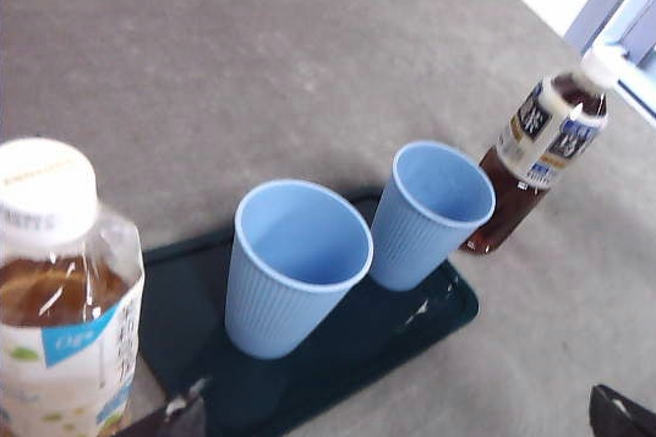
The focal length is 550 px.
Prompt: Would you say the end effector should go up or down, in its camera view, to point directly at the bottle at pixel 562,116?
[A] down [B] up
Response: [B] up

Prompt: Measure the sideways offset of the tray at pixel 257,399 from the jaws.
[A] 4 inches to the left [B] 4 inches to the right
Response: [A] 4 inches to the left

Prompt: Is the bottle at pixel 562,116 rightward of where the gripper currently is?
[A] No [B] Yes
Response: [B] Yes

